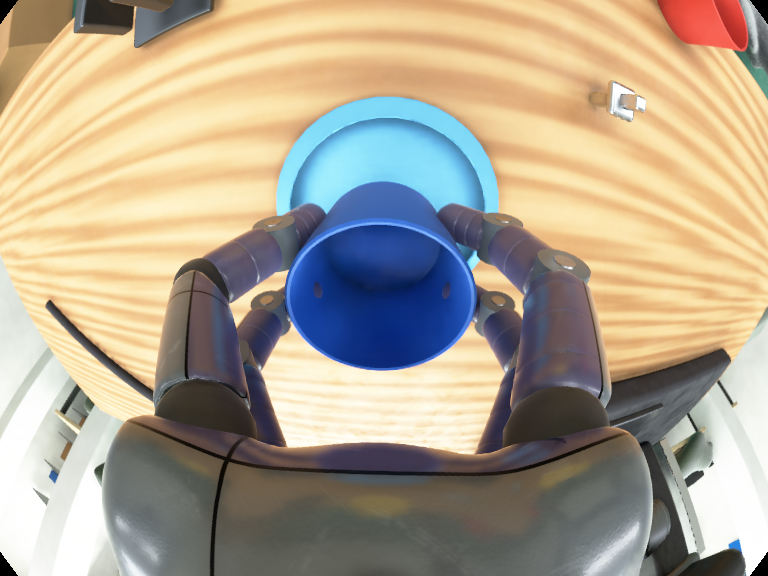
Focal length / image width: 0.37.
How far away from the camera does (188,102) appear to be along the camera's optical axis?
157mm

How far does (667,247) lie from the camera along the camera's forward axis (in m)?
0.217

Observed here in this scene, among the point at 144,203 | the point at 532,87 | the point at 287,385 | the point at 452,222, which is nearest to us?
the point at 452,222

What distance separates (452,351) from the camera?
12.03 inches

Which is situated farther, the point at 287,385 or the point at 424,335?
the point at 287,385

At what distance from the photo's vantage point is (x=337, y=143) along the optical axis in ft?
0.604

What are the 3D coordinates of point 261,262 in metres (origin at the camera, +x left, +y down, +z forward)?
(0.046, -0.010, 0.099)

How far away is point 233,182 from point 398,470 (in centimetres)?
24.1

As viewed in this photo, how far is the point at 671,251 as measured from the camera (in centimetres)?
22.0

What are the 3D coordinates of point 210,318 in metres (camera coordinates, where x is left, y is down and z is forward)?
(0.044, 0.008, 0.061)

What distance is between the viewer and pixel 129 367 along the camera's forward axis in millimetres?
375

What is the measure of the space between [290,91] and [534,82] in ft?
0.600

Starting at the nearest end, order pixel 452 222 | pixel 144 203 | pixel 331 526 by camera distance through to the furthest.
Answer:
pixel 331 526, pixel 452 222, pixel 144 203

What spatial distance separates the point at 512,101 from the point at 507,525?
23.2 cm

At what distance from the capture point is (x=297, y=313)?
0.133 m

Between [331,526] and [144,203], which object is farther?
[144,203]

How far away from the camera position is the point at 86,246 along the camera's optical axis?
228 millimetres

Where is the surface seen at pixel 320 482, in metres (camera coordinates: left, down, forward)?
(0.007, 0.022, 0.026)

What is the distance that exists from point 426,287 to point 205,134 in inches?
8.54

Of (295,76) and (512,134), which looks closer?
(295,76)

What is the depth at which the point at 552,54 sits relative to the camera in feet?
0.440

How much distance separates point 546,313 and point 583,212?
216 mm

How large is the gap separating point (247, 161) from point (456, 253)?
0.605 feet
